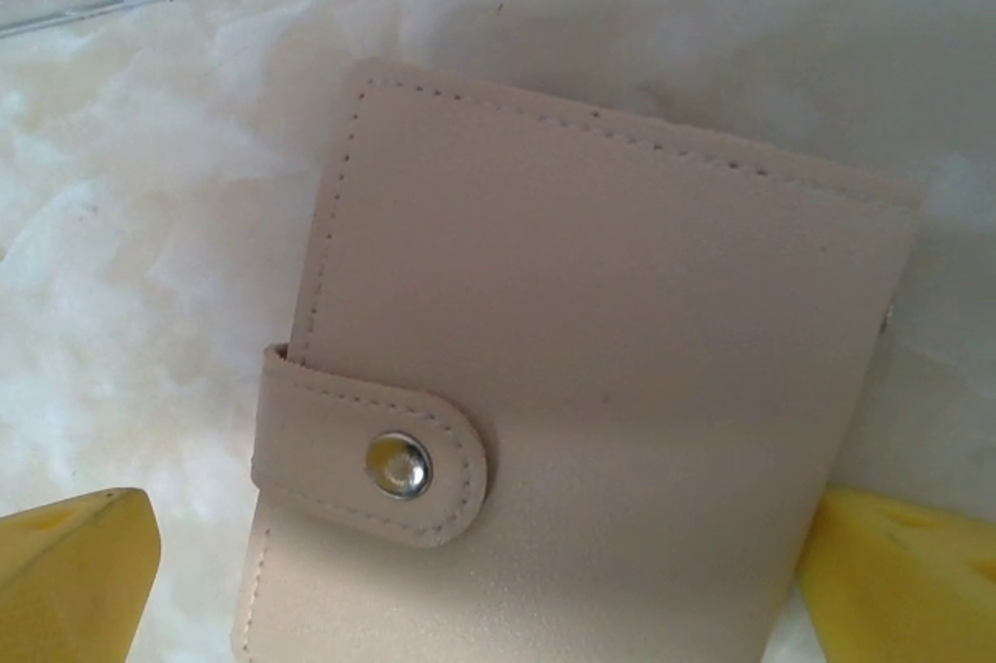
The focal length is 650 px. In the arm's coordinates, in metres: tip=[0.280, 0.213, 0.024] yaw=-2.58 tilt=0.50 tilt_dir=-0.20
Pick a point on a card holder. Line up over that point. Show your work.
Card holder: pixel (603, 370)
Where the gripper would land: (475, 520)
Error right in the picture ≈ 0.020 m
Error up in the picture ≈ 0.025 m
Picture right, in the arm's axes = (cos(yaw), sin(yaw)) = (cos(-2.58), sin(-2.58)) = (-0.846, -0.533)
Picture up, in the arm's axes = (-sin(yaw), cos(yaw)) = (0.533, -0.846)
Move = error right × picture right + error up × picture up = 0.020 × (-0.846, -0.533) + 0.025 × (0.533, -0.846) = (-0.004, -0.032) m
Target = tip + move = (0.280, 0.213) + (-0.004, -0.032) = (0.276, 0.181) m
Distance to move = √((-0.004)² + (-0.032)²) = 0.032 m
Lined up to begin with (within 0.02 m)? 0.032 ≥ 0.02, so no
